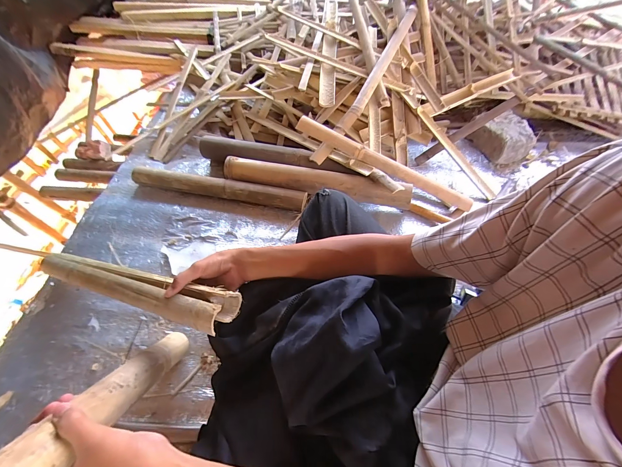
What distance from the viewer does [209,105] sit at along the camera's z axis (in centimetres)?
94.5

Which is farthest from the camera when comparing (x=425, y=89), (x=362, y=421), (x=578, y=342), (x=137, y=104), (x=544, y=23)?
(x=137, y=104)

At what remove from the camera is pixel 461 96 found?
0.826 meters

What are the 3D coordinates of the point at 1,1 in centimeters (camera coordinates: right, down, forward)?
(-99.7, -74.7, 86.1)

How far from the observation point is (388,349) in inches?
14.20

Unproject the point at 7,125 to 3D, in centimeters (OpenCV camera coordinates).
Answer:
(-99.6, -35.4, 87.7)

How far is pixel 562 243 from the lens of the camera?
0.779 ft

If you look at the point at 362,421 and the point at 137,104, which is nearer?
the point at 362,421

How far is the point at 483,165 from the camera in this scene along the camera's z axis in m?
0.848

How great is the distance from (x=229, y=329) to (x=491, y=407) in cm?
37.4

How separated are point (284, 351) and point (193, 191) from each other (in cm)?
58.3

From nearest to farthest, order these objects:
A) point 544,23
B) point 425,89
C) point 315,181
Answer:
point 315,181, point 425,89, point 544,23

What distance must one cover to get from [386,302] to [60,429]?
1.314 feet

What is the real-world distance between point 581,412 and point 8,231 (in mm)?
1630

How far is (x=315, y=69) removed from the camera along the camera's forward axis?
0.882 meters

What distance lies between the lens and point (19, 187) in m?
1.033

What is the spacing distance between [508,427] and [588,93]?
1206 millimetres

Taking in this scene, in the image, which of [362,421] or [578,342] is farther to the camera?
[362,421]

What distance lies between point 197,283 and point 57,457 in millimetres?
248

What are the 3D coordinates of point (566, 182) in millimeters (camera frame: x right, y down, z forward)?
(235, -46, 245)

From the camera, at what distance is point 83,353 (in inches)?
21.24

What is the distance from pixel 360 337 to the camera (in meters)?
0.325

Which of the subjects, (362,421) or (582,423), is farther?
(362,421)
